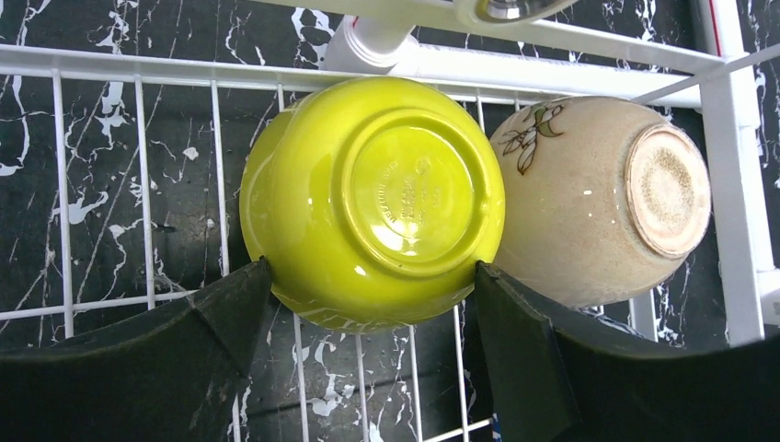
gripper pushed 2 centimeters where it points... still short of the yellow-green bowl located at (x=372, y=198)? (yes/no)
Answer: No.
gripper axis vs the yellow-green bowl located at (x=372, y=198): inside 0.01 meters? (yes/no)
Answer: No.
